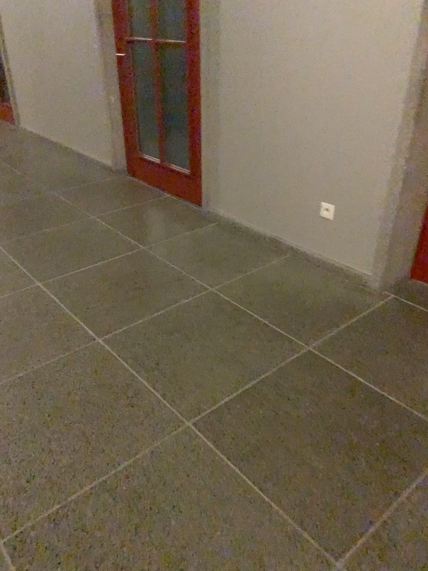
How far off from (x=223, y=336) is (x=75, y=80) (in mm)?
3226

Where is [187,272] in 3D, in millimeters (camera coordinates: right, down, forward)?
(-152, -42, 2779)

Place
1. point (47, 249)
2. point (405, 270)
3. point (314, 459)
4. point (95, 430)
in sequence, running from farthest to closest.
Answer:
point (47, 249) → point (405, 270) → point (95, 430) → point (314, 459)

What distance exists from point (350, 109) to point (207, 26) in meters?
1.15

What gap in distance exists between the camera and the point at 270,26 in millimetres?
2531

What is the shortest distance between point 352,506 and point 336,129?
177 cm

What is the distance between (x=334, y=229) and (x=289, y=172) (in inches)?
17.0

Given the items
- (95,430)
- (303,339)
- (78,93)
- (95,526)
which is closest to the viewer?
(95,526)

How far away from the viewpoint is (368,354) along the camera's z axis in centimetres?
211

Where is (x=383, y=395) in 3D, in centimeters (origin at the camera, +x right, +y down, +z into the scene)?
(68, 46, 188)

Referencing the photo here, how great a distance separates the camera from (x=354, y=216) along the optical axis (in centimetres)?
252

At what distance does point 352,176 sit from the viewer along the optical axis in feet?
8.03

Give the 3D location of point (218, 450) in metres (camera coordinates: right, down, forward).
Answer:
(0.02, 0.60, 1.65)

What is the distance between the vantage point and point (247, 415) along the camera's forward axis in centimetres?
179

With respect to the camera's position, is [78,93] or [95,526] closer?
[95,526]

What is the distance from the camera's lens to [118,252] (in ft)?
9.86

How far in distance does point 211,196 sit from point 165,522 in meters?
2.37

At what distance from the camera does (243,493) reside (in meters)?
1.51

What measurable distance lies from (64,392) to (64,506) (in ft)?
1.71

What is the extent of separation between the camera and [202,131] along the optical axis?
3.23m

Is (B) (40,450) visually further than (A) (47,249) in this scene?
No

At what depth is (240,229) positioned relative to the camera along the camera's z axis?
3.22 metres

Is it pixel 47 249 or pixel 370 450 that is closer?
pixel 370 450
